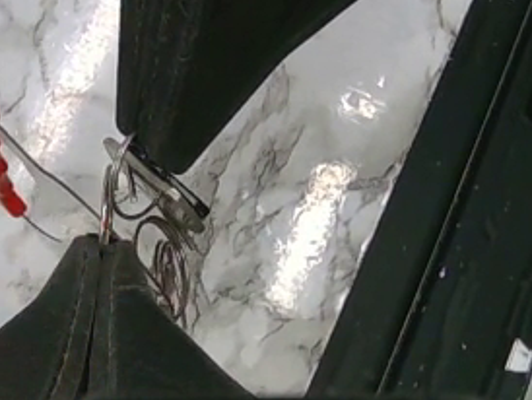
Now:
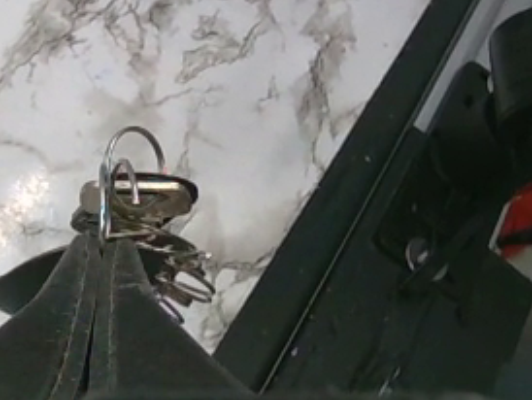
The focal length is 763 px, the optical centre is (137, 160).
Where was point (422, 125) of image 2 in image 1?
out of view
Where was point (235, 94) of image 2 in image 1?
out of view
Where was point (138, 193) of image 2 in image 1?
moved
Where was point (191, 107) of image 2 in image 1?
out of view
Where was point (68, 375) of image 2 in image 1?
on the gripper
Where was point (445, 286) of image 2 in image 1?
out of view
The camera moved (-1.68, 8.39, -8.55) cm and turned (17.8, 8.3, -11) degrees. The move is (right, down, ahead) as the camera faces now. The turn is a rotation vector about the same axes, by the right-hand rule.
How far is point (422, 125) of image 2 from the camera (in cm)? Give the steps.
Same point in image 1: out of view, so can't triangulate
Depth by eye: about 55.9 cm
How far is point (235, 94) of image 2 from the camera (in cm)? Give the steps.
Same point in image 1: out of view, so can't triangulate
Depth by eye: about 51.8 cm
